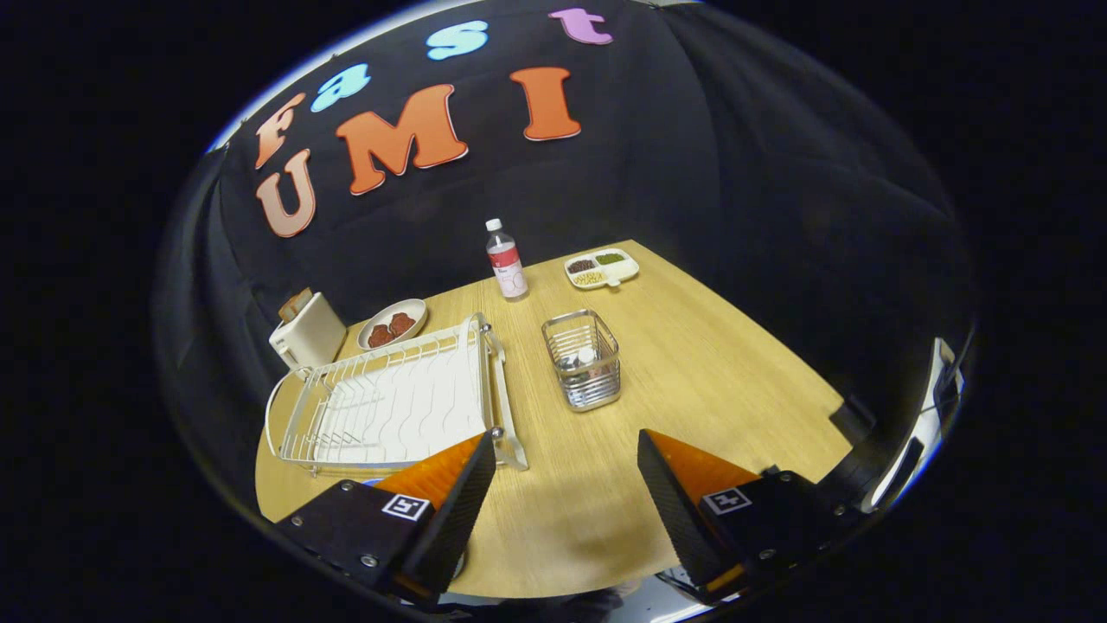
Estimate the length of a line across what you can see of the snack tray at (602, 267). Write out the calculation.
Actual size ≈ 15.8 cm
Edges: (568, 278), (636, 261)
Size in pixels = sqrt((636 - 568)^2 + (278 - 261)^2) = 70 px
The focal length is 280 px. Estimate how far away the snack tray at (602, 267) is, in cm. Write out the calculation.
Distance from the camera = focal length * actual size / size in pixels = 280 * 15.8 / 70 = 63.2 cm
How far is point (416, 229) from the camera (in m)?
0.650
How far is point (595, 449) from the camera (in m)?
0.271
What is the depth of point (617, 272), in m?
0.583
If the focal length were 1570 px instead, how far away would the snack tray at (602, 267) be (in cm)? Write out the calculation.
Distance from the camera = focal length * actual size / size in pixels = 1570 * 15.8 / 70 = 354.4 cm
